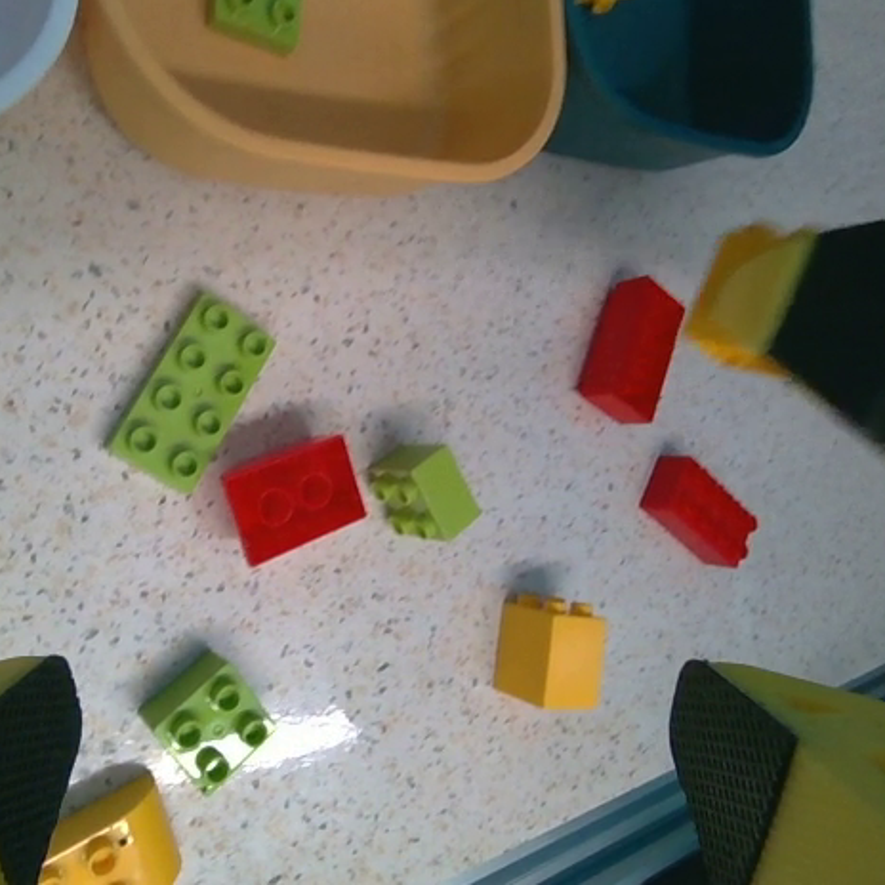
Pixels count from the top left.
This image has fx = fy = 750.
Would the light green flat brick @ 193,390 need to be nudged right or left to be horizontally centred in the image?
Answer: right
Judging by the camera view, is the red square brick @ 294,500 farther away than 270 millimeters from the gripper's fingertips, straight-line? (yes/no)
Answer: no
